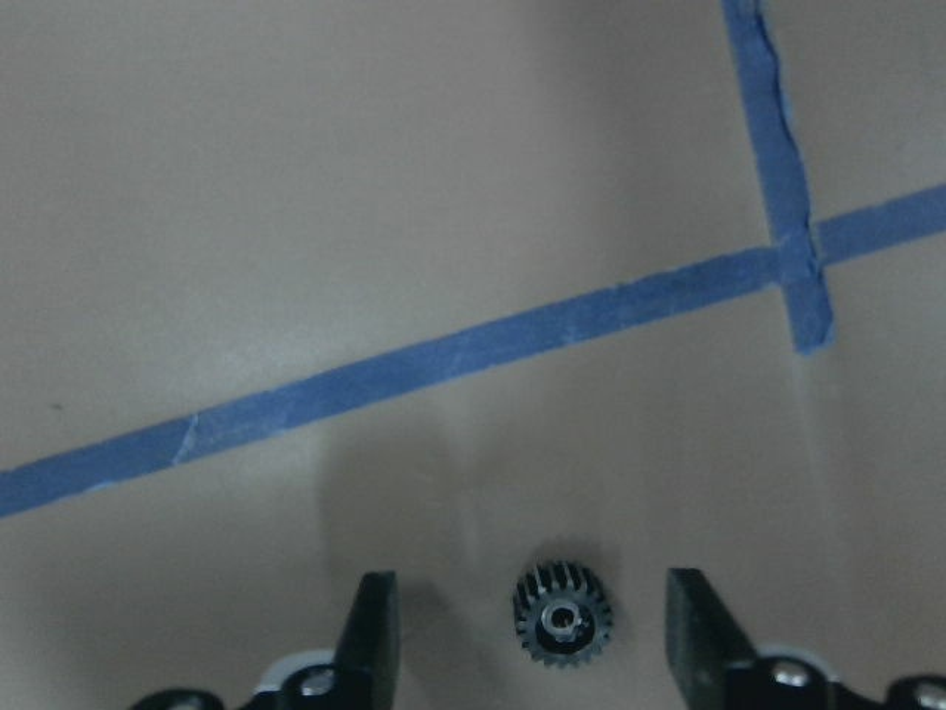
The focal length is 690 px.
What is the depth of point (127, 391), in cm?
15.0
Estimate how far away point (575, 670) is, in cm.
16.5
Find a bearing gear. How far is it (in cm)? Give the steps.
Pixel: (559, 602)
Endpoints: (556, 561), (569, 665)
Apparent size = √((569 - 556)² + (665 - 561)²) = 105 px
Real size ≈ 2.3 cm
Depth = focal length × real size / apparent size = 690 × 2.3 / 105 = 15.1 cm
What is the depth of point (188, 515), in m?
0.155
